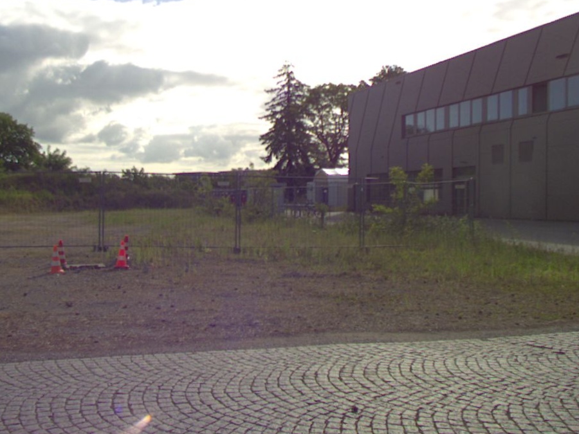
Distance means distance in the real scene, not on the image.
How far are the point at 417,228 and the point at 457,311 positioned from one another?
484 inches

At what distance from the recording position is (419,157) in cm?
4573

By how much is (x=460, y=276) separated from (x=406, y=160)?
35.6 m

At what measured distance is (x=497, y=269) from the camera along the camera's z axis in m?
12.2

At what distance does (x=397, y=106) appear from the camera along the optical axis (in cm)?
4833

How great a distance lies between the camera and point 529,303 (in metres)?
9.79

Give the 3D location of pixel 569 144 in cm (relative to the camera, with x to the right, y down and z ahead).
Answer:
(1355, -347, 3315)

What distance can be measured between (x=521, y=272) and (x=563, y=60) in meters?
24.7

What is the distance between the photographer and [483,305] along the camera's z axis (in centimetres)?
959

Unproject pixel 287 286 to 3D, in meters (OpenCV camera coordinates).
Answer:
(-0.06, 1.11, 10.75)

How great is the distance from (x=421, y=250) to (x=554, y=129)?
1943 centimetres

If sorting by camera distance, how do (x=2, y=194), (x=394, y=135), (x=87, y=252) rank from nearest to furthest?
(x=87, y=252) < (x=394, y=135) < (x=2, y=194)

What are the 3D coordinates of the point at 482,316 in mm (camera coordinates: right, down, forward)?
(2456, 1246, 8681)

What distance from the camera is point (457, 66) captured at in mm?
41283

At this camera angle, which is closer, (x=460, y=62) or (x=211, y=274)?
(x=211, y=274)

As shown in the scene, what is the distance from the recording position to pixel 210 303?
920 centimetres

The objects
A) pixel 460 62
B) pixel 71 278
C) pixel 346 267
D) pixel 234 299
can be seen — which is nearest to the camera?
pixel 234 299

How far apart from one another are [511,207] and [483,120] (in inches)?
220

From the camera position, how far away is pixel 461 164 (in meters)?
41.1

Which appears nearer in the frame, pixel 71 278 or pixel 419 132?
pixel 71 278

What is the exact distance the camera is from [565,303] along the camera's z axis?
9823 millimetres

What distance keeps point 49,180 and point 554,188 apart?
5195cm

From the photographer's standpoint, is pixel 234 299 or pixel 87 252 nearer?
pixel 234 299
